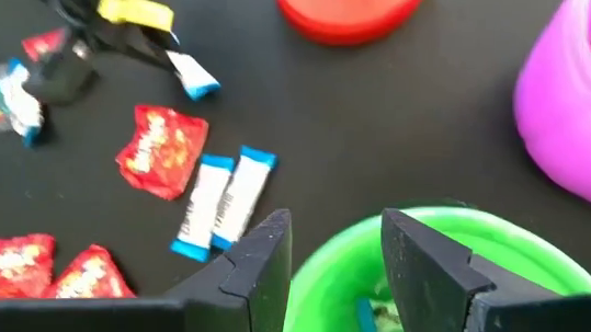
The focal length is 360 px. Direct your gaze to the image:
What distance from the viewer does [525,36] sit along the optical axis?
29.9 centimetres

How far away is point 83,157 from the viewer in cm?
37.8

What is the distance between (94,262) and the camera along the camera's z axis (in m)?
0.345

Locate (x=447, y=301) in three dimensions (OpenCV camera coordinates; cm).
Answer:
(2.9, 2.5, 6.6)

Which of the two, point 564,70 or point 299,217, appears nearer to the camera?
point 564,70

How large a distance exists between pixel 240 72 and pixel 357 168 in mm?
150

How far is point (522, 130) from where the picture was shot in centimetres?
26.1

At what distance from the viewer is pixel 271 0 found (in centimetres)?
35.9

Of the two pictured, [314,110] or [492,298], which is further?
[314,110]

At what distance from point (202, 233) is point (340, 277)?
0.141 metres

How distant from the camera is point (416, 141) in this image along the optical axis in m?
0.306

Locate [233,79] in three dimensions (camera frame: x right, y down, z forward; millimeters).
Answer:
(-61, -86, 354)

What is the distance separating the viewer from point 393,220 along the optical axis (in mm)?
94

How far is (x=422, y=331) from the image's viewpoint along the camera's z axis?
0.252 ft

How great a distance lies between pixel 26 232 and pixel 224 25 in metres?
0.298

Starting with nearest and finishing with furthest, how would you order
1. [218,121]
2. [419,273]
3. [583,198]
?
[419,273]
[583,198]
[218,121]

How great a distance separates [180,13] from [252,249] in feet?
1.216

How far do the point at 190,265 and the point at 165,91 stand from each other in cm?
17.7

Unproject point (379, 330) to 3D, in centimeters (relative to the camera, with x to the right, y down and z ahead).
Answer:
(6.6, 12.8, 27.5)

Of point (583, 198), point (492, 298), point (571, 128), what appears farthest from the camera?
point (583, 198)

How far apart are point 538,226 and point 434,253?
262 mm

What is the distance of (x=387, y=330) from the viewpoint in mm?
274

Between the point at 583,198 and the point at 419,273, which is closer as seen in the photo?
the point at 419,273
